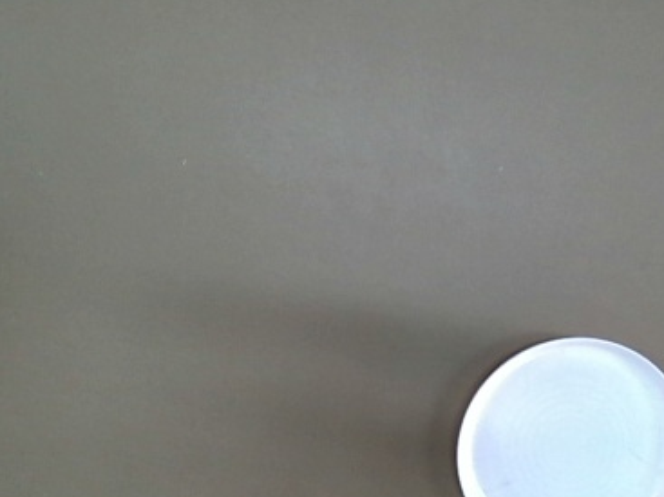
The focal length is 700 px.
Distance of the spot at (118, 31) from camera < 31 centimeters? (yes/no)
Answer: no
